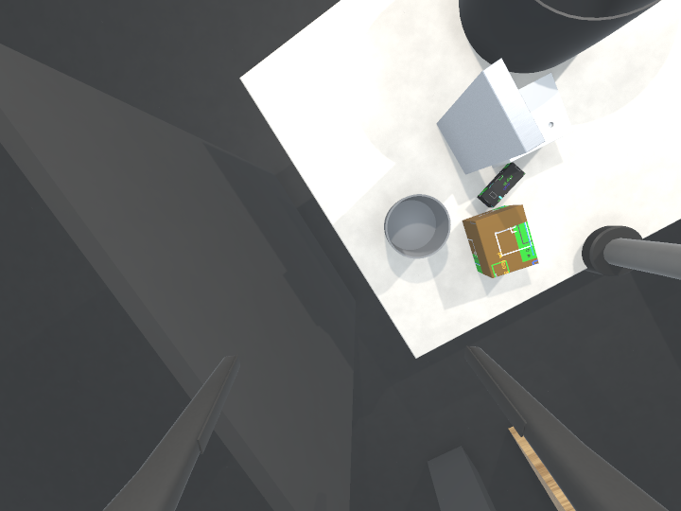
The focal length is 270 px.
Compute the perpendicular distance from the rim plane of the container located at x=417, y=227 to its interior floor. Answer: 2.4 inches
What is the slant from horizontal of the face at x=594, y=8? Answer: 0 deg
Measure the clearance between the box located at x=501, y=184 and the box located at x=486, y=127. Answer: 1.4 inches
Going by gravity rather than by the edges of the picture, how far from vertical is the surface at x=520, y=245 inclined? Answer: 90 deg
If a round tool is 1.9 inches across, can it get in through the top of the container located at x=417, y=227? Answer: yes
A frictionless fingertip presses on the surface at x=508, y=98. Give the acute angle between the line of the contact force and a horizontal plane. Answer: 90 deg
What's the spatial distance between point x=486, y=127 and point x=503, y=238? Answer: 7.3 inches
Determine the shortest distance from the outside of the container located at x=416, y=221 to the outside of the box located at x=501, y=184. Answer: 3.0 inches
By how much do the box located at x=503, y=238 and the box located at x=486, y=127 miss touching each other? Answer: 3.0 inches
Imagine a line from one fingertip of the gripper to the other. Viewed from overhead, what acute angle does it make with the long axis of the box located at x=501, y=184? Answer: 49 deg
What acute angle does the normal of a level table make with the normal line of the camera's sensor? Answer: 10 deg
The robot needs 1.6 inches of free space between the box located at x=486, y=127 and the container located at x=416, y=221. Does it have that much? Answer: yes
